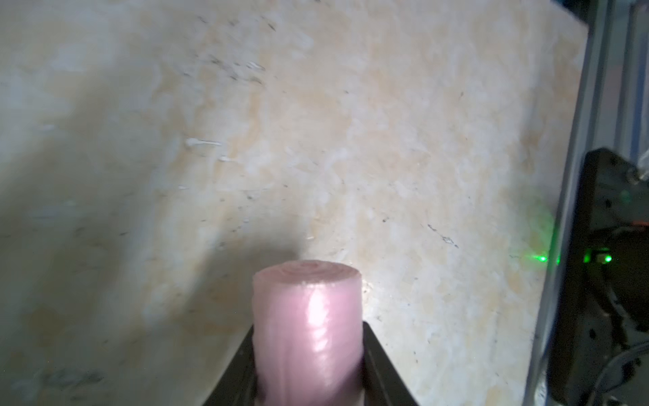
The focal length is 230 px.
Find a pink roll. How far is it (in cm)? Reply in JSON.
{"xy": [307, 298], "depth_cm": 6.6}
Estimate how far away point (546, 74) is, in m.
0.23
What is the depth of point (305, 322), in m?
0.07
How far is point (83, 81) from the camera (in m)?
0.14
